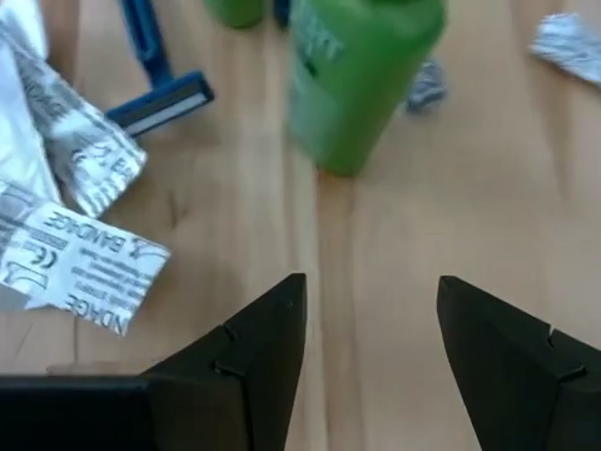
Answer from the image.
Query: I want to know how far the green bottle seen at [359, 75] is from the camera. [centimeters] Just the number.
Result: 9.6
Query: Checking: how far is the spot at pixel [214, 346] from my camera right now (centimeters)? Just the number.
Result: 6.9
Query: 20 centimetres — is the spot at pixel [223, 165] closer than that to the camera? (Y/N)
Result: Y
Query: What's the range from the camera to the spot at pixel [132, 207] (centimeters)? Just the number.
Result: 14.7
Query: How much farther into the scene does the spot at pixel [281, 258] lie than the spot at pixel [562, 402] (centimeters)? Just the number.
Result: 9.4
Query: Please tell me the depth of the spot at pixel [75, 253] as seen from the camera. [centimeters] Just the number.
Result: 13.0
